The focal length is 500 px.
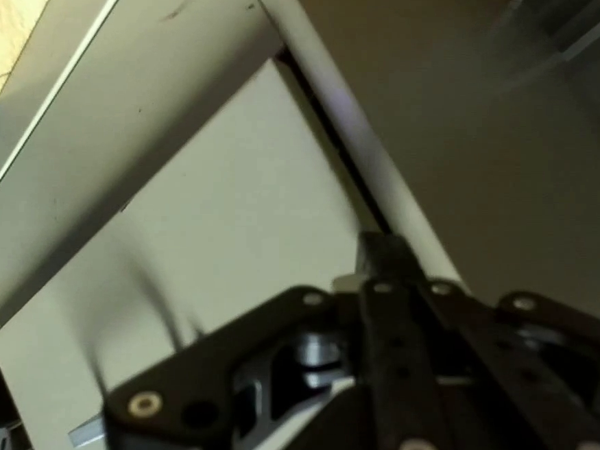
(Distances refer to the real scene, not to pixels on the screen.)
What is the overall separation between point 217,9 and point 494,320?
0.162 meters

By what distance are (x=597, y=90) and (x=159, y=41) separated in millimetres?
1032

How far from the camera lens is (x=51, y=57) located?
10.95 inches

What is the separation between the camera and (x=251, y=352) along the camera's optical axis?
0.100 meters

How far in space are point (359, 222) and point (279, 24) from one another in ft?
0.266

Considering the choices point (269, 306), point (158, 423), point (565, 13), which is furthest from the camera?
point (565, 13)

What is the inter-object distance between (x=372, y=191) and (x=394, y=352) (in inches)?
3.47

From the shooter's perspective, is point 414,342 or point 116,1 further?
point 116,1

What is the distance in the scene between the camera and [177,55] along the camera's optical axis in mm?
223

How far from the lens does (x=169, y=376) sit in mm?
93

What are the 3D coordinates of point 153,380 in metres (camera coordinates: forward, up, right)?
(0.091, -0.028, -0.027)

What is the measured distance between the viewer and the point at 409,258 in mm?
149

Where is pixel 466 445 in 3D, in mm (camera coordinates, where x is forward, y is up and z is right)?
(82, -35, 27)

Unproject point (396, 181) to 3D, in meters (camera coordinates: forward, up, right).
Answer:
(0.170, 0.015, 0.032)

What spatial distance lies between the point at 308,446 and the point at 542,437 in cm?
3.5

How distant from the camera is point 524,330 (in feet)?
0.381

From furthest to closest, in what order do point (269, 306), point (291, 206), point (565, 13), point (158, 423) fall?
1. point (565, 13)
2. point (291, 206)
3. point (269, 306)
4. point (158, 423)

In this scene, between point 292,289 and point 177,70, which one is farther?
point 177,70

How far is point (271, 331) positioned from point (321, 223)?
0.079 metres

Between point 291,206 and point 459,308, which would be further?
point 291,206

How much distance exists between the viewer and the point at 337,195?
0.577 feet

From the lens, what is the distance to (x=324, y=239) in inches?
7.14

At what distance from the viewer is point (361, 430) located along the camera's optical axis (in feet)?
0.275
